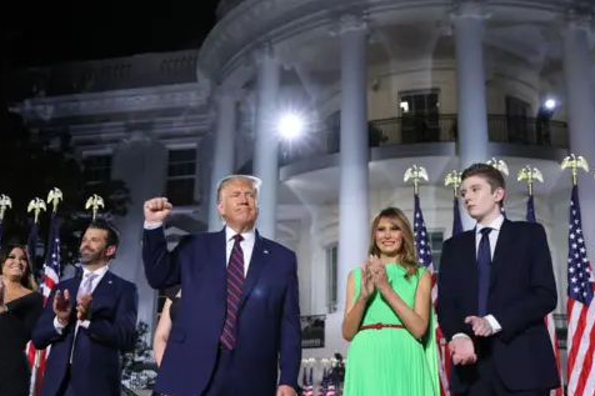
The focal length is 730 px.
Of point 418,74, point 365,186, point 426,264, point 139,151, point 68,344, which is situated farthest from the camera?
point 139,151

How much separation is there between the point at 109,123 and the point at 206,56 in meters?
5.35

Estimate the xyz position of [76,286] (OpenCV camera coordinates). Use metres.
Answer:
(-1.53, 0.62, 5.03)

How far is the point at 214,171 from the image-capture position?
21795mm

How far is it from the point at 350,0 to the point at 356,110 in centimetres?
294

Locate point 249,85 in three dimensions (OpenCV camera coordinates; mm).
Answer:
(-1465, -3417, 22199)

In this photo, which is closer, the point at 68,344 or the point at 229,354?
the point at 229,354

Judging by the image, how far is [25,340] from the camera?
5.02 meters

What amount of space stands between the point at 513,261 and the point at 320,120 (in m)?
18.3

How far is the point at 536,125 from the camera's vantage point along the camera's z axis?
2041 centimetres

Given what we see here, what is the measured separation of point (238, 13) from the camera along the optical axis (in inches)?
797

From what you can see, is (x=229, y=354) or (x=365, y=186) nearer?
(x=229, y=354)

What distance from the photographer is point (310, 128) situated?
2180 centimetres

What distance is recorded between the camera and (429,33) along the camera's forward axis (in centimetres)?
1997

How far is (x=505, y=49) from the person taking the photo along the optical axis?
20705 mm

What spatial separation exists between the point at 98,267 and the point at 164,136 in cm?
2095

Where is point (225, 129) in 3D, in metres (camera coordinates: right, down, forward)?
(-2.17, -2.08, 22.05)

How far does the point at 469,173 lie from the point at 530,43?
1753cm

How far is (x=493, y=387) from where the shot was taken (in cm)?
393

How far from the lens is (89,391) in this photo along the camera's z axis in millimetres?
4513

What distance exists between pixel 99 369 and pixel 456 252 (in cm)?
235

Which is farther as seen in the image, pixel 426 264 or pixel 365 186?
pixel 365 186

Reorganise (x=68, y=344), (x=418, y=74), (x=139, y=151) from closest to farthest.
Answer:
(x=68, y=344)
(x=418, y=74)
(x=139, y=151)
